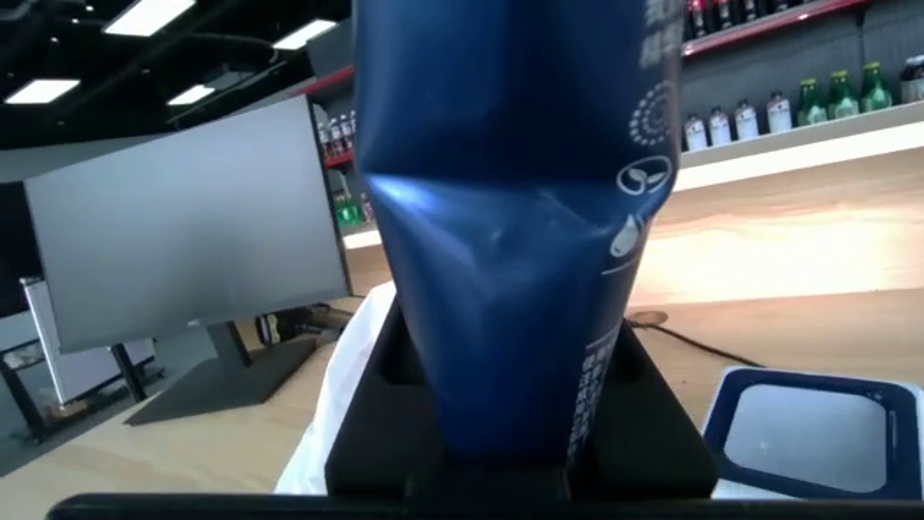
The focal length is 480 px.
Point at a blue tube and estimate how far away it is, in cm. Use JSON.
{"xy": [517, 146], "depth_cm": 4.9}
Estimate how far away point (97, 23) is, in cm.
353.3
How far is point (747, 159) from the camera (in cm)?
42.2
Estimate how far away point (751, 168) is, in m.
0.42
